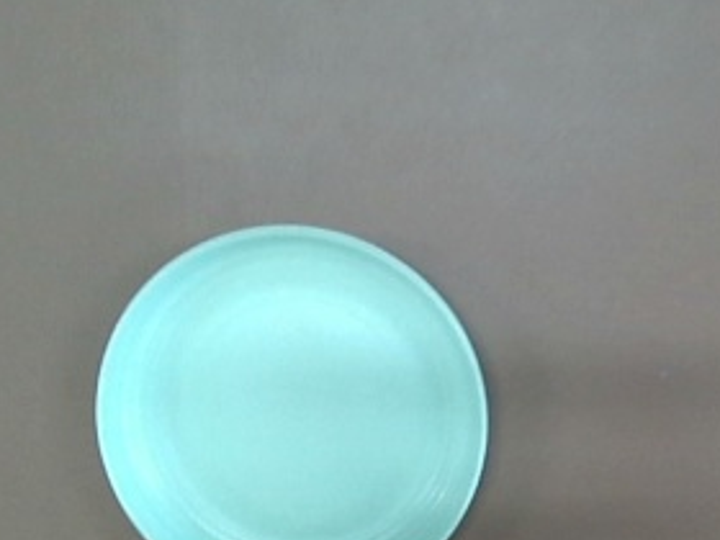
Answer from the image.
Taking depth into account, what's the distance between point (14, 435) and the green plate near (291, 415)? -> 15.2 centimetres
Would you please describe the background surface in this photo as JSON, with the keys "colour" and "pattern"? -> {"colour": "greyish brown", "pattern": "plain"}
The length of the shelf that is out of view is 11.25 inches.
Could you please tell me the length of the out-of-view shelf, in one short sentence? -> The shelf is 11.25 inches long.
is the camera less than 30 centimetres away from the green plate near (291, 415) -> no
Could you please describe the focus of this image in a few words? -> Slightly soft and blurry.
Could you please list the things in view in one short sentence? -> There is a single turquoise plate on a plain surface.
